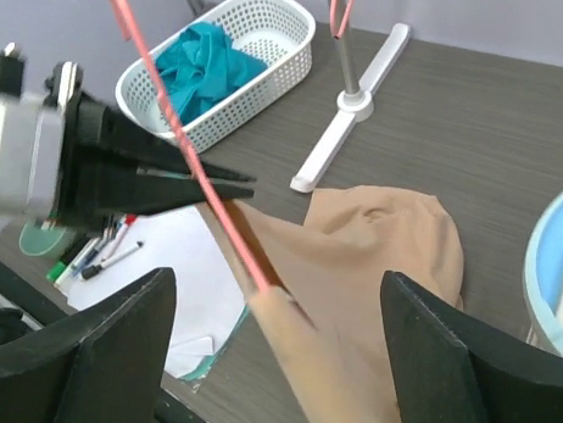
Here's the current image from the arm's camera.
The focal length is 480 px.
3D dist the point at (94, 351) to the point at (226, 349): 22.6 inches
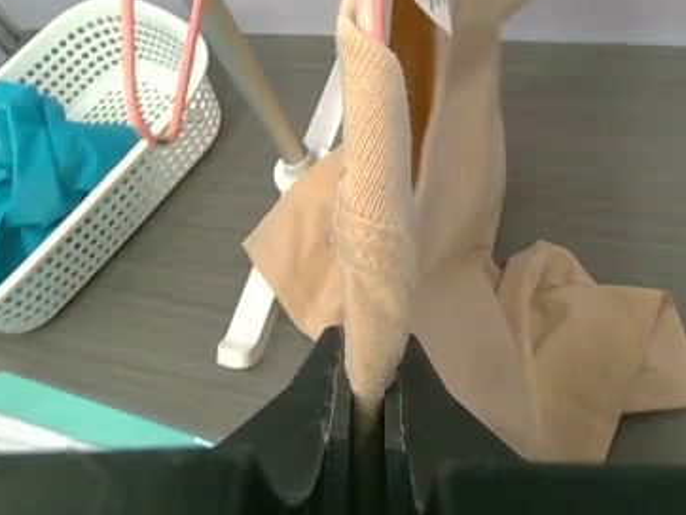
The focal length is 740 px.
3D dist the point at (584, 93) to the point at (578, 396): 11.1 inches
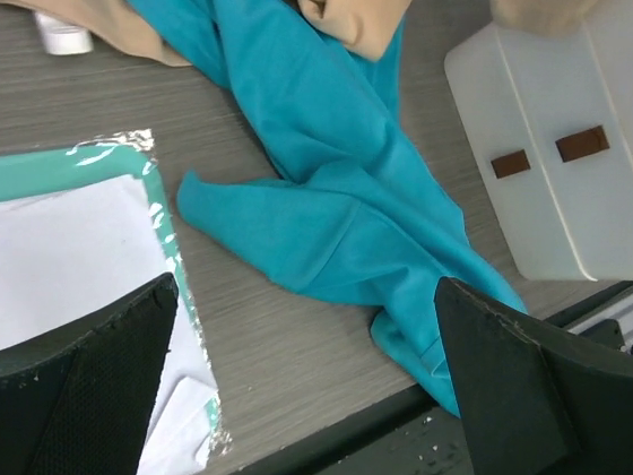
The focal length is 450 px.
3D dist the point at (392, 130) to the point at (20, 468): 14.5 inches
